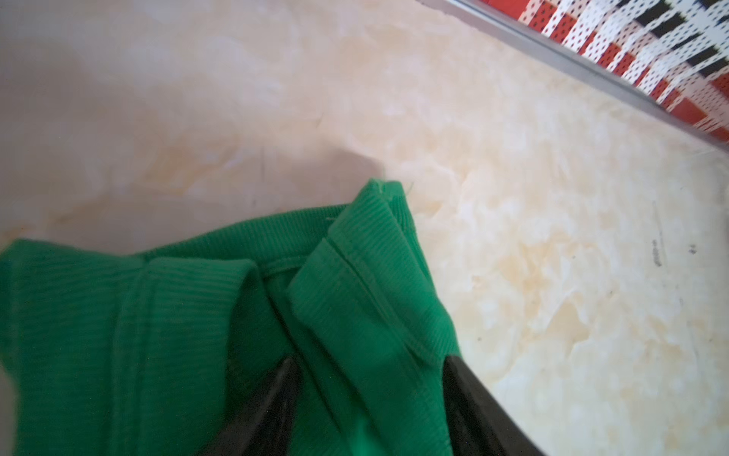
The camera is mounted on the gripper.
How far is point (258, 152) to point (240, 47), in metres? -> 0.049 m
How far is point (252, 80) to point (417, 43), in metres? -> 0.107 m
How far is point (325, 17) to point (617, 71), in metres? -> 0.370 m
Which has the larger depth value, point (617, 71) or point (325, 17)? -> point (617, 71)
